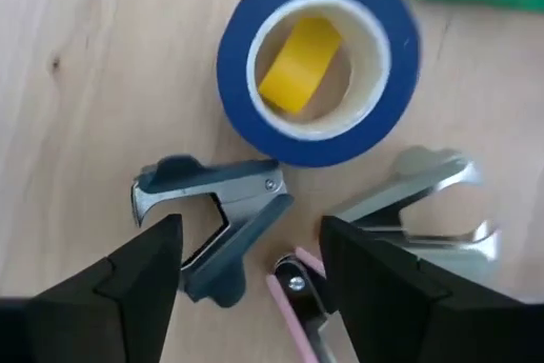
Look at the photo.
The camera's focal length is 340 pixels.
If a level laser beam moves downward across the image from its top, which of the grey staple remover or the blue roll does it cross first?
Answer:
the blue roll
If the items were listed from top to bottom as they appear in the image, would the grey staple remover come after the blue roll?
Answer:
yes
